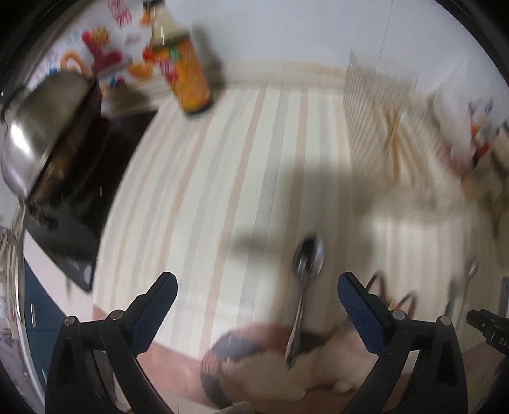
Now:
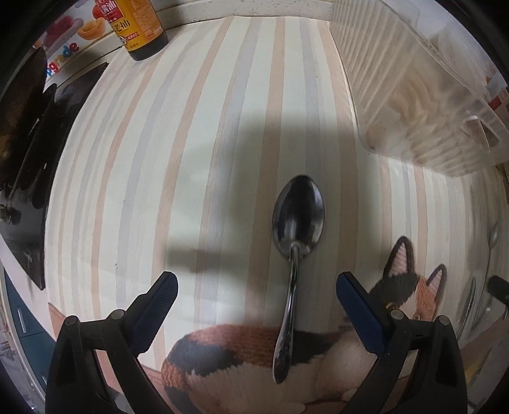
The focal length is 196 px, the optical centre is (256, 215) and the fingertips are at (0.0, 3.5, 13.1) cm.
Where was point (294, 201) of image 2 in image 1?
[306, 245]
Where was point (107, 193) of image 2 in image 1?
[175, 227]
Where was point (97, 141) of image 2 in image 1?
[160, 185]
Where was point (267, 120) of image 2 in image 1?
[295, 176]
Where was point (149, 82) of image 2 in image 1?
[205, 143]
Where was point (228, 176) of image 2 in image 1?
[269, 212]
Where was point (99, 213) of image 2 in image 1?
[167, 240]
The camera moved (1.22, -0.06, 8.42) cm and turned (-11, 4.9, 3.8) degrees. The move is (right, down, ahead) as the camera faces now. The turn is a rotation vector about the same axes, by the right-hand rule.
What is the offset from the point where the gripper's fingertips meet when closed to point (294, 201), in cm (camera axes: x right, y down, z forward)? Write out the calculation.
Same point in image 1: (306, 245)
Lens distortion: small
With the camera's turn undone = (306, 245) rotated by (11, -4.9, -3.8) degrees = (289, 204)
Shift in x = 289 − 294 = -5 px, too small to triangulate
Estimated depth ≈ 12.4 cm
Right of the camera = (x − centre x) × depth / focal length = (294 − 256) × 12.4 / 196 = 2.4 cm
Down from the camera = (y − centre y) × depth / focal length = (201 − 215) × 12.4 / 196 = -0.9 cm
Offset = (right, down, depth) − fingertips = (2.4, -0.9, 12.4) − (0.0, 3.5, 13.1) = (2.4, -4.4, -0.7) cm
Would the fingertips close on that exact spot? no
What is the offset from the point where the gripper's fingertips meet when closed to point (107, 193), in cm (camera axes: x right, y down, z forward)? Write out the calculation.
Same point in image 1: (175, 227)
Lens distortion: too large to triangulate
Estimated depth ≈ 14.1 cm
Right of the camera ≈ -13.7 cm
Down from the camera ≈ -2.1 cm
Offset = (right, down, depth) − fingertips = (-13.7, -2.1, 14.1) − (0.0, 3.5, 13.1) = (-13.7, -5.6, 1.0) cm
Would the fingertips close on that exact spot? no
